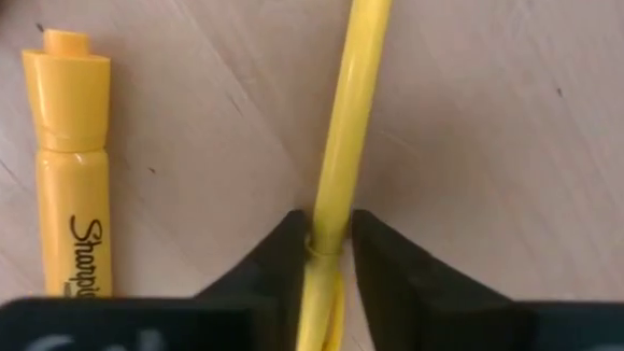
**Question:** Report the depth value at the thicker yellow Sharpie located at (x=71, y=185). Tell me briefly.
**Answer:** Approximately 8.2 cm.

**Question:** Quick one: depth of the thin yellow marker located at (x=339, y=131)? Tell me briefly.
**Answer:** 8.8 cm.

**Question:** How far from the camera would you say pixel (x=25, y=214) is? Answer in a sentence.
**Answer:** It's roughly 9.8 cm from the lens.

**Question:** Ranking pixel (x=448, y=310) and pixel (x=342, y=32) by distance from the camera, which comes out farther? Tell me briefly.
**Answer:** pixel (x=342, y=32)

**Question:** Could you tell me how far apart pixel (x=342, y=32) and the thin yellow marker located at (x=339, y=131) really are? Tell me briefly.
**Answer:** Just about 2.4 cm.

